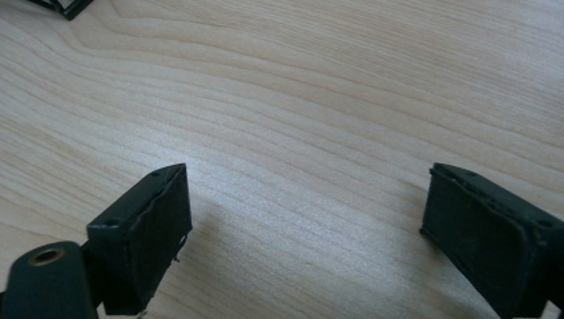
Estimate the camera's range to the spot at (224, 241).
about 0.102 m
Distance from camera: which is greater, the spot at (311, 212) or the spot at (189, 31)?
the spot at (189, 31)
Work out how far the spot at (454, 45) is from the camera's viewpoint.
about 0.130 m
quick q: the spot at (472, 184) under 0.044 m from the cam? Yes or no?
no
depth from camera for the spot at (450, 124)
about 0.114 m
camera to the spot at (474, 302) distance pls
about 0.089 m
